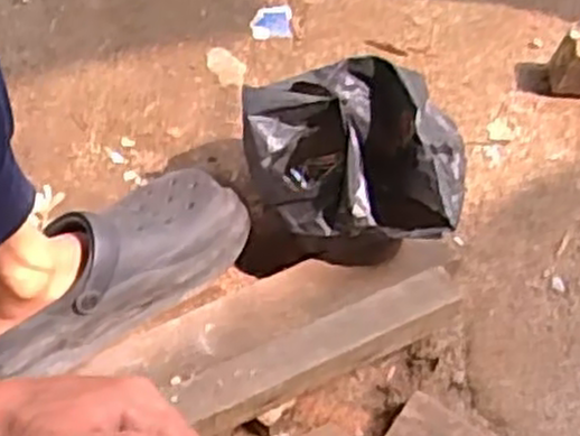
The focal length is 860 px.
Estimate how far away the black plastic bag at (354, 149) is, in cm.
74.6
